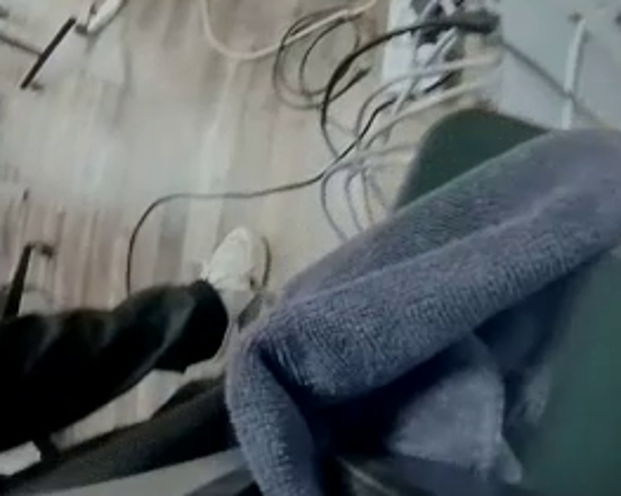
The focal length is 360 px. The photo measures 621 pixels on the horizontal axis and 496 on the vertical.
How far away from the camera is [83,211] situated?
110.8cm

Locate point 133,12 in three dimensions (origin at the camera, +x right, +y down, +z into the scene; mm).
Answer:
(-661, -892, 1140)

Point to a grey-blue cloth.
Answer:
(426, 294)

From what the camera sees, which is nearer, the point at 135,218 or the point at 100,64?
the point at 135,218

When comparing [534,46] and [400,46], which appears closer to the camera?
[534,46]

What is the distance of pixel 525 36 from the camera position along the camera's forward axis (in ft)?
0.468

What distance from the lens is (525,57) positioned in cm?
14.0

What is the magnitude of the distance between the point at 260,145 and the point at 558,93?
0.642m

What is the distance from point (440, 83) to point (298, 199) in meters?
0.334

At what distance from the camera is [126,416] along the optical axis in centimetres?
88.1

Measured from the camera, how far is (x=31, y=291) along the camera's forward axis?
47.59 inches

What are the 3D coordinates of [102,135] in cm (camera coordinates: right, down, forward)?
(-70.7, -39.1, 109.9)

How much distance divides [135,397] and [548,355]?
1.020m

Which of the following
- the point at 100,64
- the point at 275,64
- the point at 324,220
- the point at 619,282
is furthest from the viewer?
the point at 100,64

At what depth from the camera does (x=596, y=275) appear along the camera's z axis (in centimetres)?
8.5

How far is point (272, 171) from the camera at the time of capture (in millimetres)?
699

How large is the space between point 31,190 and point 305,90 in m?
1.505

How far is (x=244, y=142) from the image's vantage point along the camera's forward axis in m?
0.747
